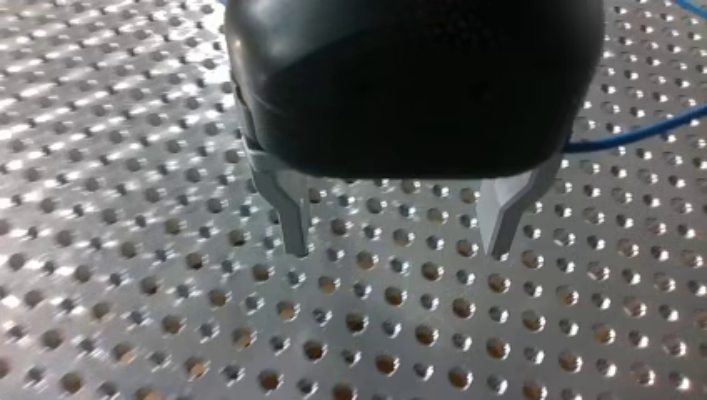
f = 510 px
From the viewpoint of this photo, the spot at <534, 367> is 198 millimetres away.
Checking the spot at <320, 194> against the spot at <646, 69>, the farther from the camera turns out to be the spot at <646, 69>.
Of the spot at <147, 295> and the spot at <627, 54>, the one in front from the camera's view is the spot at <147, 295>.
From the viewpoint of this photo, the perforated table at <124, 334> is 197 millimetres away.
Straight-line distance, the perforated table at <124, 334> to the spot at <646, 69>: 296 millimetres.
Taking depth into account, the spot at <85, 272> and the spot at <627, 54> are 302 millimetres apart.
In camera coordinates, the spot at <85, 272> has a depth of 209 millimetres.
